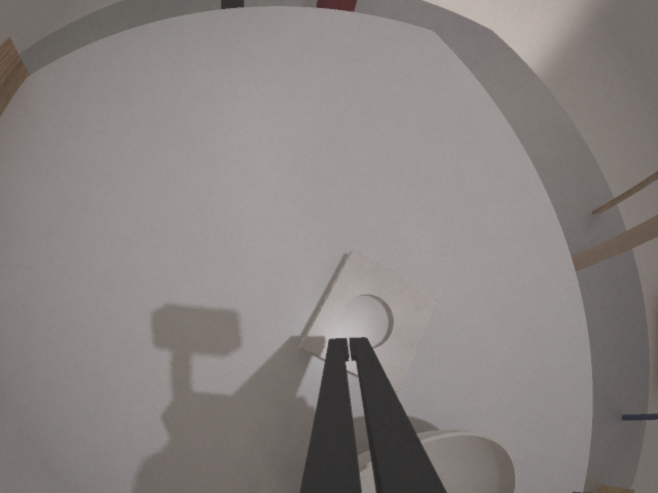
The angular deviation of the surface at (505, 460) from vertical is 10 degrees.
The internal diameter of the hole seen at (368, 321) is 4 centimetres.
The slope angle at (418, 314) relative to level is 0 degrees.
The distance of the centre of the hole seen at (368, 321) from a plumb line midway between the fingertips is 3 centimetres.
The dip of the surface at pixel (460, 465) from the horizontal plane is 45 degrees.
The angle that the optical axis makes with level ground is 67 degrees.
